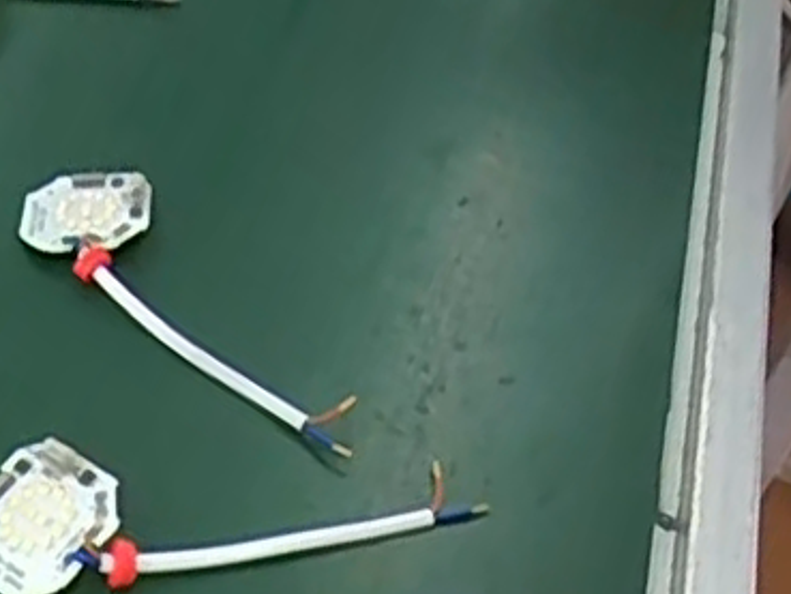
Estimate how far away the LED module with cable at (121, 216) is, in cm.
46.3
